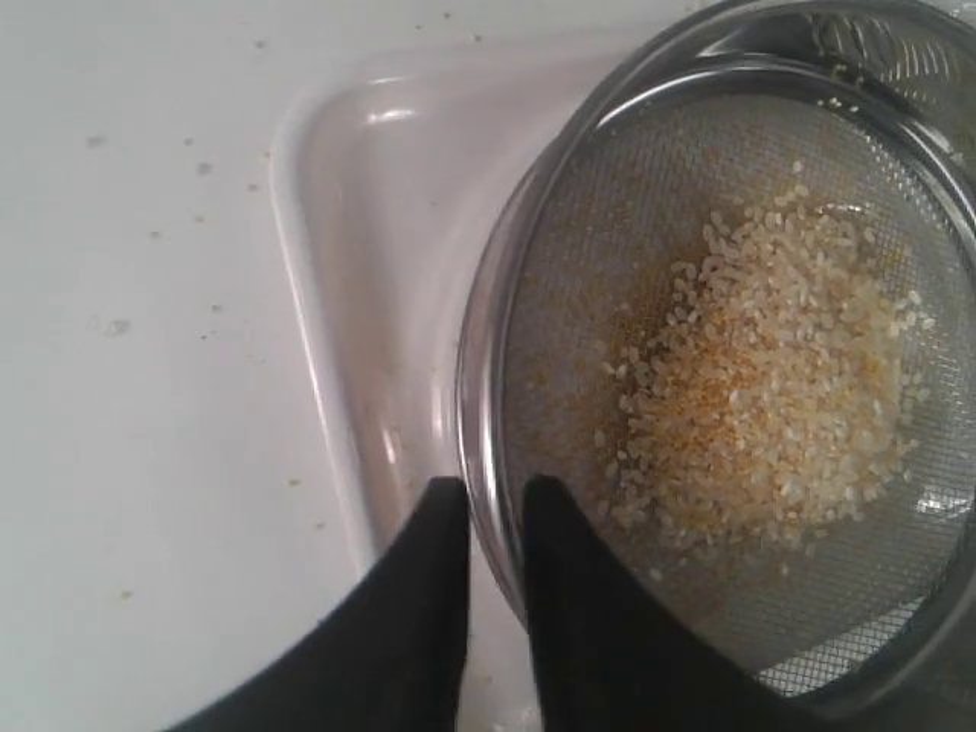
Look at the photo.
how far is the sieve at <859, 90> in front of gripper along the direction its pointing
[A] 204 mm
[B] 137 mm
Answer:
[B]
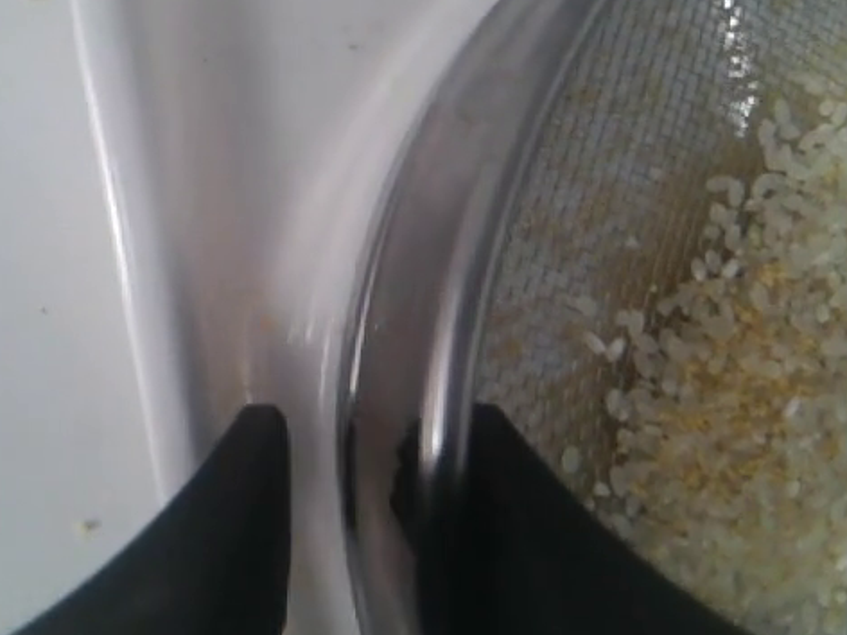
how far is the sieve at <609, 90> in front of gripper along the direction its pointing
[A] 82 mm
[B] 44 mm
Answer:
[B]
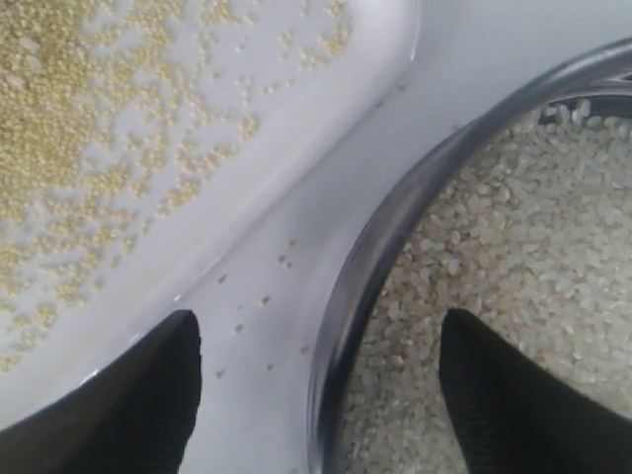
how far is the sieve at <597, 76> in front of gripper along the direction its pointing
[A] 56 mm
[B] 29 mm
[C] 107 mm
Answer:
[A]
